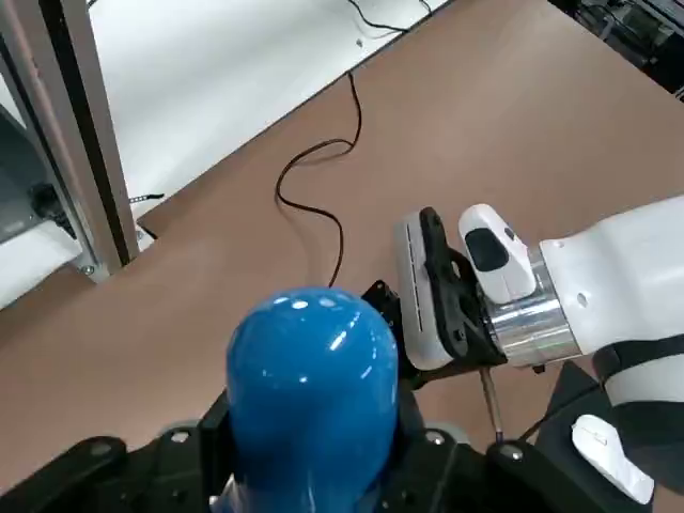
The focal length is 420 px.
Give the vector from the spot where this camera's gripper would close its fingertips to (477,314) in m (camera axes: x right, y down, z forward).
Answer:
(0.103, -0.013, 0.138)

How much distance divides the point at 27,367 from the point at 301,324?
385mm

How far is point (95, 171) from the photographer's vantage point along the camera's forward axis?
30.3cm

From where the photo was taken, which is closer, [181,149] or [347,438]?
[347,438]

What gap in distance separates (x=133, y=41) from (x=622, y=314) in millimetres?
686

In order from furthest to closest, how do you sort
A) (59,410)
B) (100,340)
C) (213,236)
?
1. (213,236)
2. (100,340)
3. (59,410)

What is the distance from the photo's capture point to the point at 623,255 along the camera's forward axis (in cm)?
25.9

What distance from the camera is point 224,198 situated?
1.682 ft

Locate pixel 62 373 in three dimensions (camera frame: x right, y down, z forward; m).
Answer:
(-0.256, 0.102, 0.374)

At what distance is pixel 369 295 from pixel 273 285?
0.457 feet

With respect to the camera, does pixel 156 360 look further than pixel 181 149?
No

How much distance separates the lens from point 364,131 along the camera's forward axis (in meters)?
0.644

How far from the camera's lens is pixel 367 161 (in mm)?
615

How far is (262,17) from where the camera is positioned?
0.712 m

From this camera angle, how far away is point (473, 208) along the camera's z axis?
0.999 ft

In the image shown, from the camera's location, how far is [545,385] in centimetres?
52.9

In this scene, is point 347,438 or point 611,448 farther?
point 611,448

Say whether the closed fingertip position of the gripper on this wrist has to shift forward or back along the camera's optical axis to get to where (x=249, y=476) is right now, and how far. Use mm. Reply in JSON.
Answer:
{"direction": "back", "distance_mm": 41}

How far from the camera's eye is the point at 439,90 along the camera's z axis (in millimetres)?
755

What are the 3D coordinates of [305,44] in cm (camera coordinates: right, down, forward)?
(-6.7, -37.6, 71.1)

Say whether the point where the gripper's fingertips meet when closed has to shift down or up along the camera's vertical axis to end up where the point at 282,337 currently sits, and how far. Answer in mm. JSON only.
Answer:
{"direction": "up", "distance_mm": 31}

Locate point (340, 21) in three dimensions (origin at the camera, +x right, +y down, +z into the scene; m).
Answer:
(-0.007, -0.452, 0.775)

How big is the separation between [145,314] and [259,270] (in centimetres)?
12.7

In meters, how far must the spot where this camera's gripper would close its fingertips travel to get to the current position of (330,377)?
0.056

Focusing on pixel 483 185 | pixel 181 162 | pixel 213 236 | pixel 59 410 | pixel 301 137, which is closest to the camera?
pixel 59 410

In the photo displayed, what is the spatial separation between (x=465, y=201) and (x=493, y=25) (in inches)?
21.89

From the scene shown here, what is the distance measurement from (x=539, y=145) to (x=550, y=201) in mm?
131
